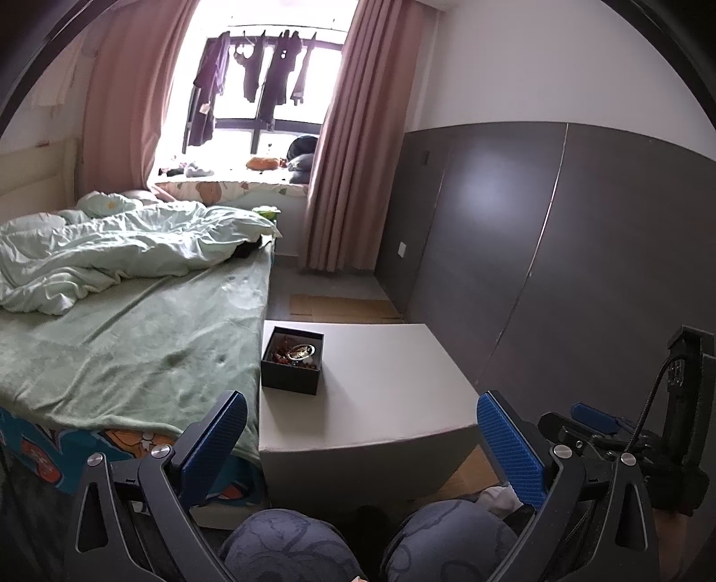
estimated depth of pixel (559, 370) (m) = 0.7
more distant of pixel (264, 177) / pixel (474, 371) = pixel (264, 177)
depth at pixel (170, 164) (m) = 1.9
greater camera distance (pixel (265, 147), pixel (435, 110)) = pixel (265, 147)
distance between pixel (265, 147) and pixel (474, 371) (m) = 2.8
spatial distance pixel (170, 164) to pixel (155, 160) (m) = 0.7
estimated 3D distance, pixel (264, 177) to pixel (559, 370) (m) = 2.2
depth at pixel (155, 160) (m) = 1.3
